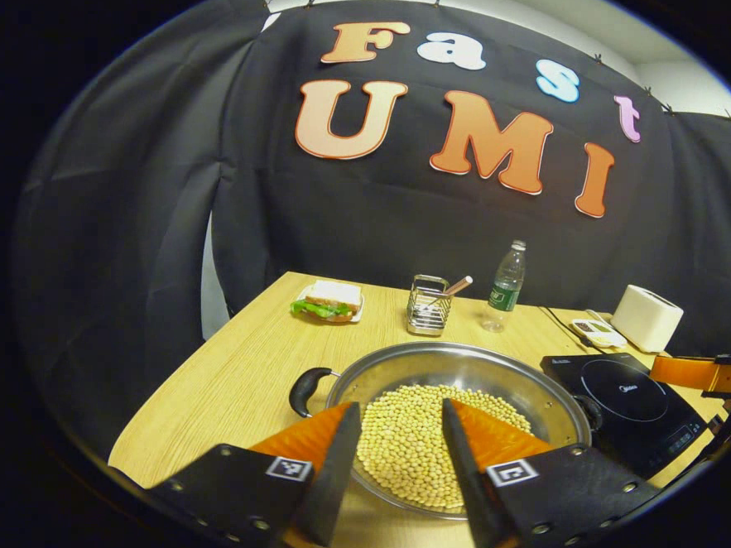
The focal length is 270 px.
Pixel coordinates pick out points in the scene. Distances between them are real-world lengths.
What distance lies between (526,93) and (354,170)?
2.033 feet

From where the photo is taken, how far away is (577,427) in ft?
0.538

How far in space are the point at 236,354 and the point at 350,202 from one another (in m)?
0.579

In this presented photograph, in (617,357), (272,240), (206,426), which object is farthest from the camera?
(272,240)

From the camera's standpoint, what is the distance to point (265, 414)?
24.7 cm

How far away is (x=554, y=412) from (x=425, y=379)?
0.573 feet

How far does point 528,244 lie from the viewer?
68.7cm

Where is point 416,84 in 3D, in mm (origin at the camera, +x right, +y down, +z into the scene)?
(123, -632, 574)

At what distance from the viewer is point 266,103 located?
600 millimetres

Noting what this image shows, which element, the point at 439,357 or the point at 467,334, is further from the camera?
the point at 467,334

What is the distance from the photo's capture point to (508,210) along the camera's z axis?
672mm

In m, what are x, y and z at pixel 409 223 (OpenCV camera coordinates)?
(0.127, -0.171, 0.761)

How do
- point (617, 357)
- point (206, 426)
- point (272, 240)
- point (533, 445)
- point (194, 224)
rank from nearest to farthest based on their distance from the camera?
point (533, 445) → point (206, 426) → point (617, 357) → point (194, 224) → point (272, 240)

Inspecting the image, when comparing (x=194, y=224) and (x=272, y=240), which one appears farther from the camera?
(x=272, y=240)

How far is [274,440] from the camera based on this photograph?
92mm

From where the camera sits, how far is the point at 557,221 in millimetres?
636

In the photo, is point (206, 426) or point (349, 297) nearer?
point (206, 426)

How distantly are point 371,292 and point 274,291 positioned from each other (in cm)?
23.2

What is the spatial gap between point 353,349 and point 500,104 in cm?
82.9

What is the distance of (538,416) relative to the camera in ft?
0.741

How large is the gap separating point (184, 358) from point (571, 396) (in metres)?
0.991

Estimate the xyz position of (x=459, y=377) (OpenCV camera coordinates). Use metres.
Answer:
(0.121, 0.158, 0.313)

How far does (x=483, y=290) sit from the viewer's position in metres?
0.774
